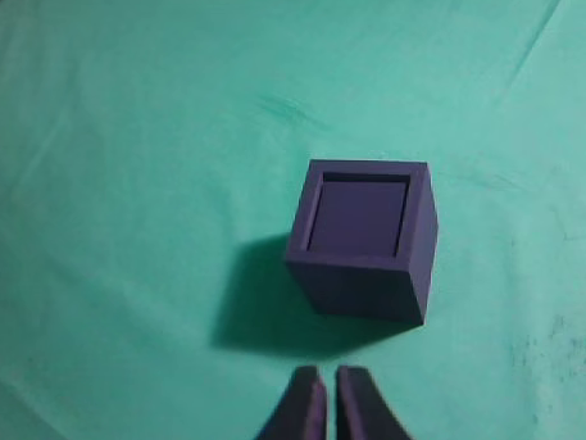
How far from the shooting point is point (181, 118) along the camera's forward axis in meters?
0.62

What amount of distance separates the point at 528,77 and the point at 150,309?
36.3 cm

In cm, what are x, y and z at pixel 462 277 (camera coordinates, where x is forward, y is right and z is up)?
(44.0, 12.0, -4.1)

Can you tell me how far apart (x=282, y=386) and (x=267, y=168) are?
197 mm

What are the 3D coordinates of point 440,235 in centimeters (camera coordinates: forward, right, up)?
(46.2, 11.0, -1.1)

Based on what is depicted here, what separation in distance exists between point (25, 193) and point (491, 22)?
0.47 metres

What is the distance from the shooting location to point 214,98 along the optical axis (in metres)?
0.62

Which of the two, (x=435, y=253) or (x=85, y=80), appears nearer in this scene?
(x=435, y=253)

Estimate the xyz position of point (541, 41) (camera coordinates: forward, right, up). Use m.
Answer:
(0.534, 0.214, 0.153)

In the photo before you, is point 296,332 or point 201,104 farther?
point 201,104

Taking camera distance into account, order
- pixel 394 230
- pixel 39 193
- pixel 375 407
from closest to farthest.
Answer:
1. pixel 375 407
2. pixel 394 230
3. pixel 39 193

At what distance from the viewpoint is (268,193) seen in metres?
0.53

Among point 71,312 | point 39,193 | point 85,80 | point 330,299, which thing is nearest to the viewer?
point 330,299

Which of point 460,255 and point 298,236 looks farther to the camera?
point 460,255

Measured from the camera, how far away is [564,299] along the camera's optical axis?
0.41 metres

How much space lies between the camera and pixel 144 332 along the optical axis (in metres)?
0.49

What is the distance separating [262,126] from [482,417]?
320mm

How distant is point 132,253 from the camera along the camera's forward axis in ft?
1.78

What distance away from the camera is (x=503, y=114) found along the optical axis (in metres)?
0.51

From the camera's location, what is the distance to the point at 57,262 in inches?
22.21

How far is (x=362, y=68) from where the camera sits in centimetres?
58.2

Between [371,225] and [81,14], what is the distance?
542 mm

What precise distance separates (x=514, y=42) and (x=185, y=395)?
0.40 metres
